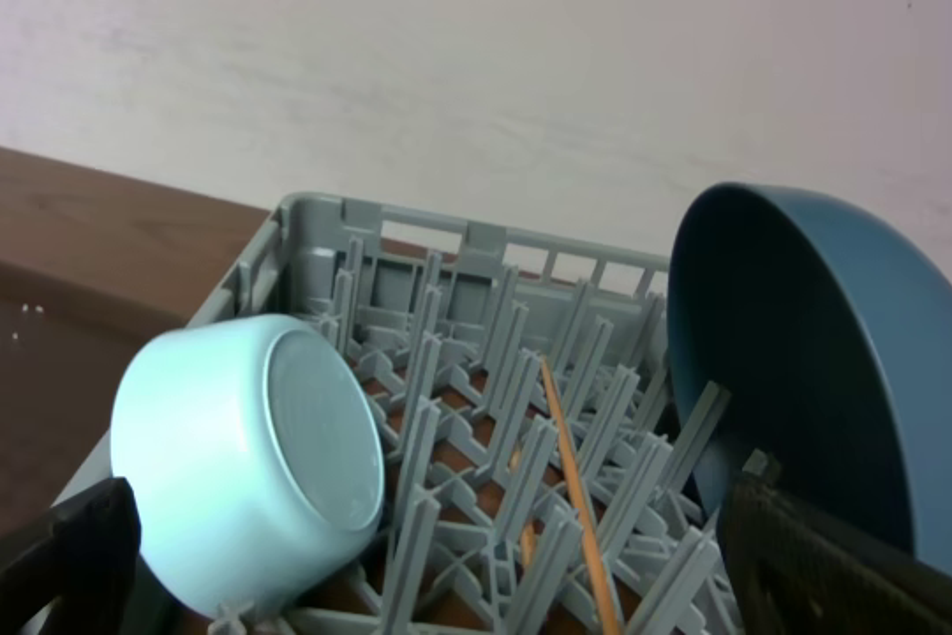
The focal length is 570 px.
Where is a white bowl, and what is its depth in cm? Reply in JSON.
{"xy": [247, 452], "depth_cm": 18.1}
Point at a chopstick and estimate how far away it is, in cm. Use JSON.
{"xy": [600, 582], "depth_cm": 26.9}
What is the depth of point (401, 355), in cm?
41.3
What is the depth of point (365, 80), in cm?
56.0
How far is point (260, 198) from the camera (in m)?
0.634
